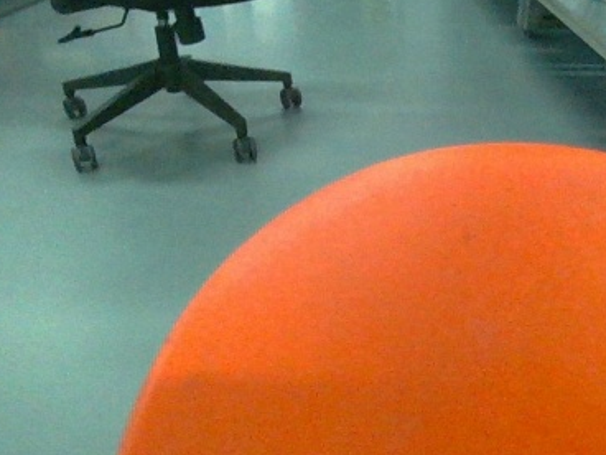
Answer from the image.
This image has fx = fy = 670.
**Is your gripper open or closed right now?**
I can't tell, because no gripper fingers are visible in this view.

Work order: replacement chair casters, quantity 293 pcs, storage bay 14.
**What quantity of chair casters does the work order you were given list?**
The work order lists 293 pcs of chair casters.

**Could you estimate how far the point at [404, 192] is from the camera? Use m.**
Approx. 0.090 m

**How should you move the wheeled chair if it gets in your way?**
Push it gently by its base

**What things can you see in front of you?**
Orange rounded object, office chair base, floor

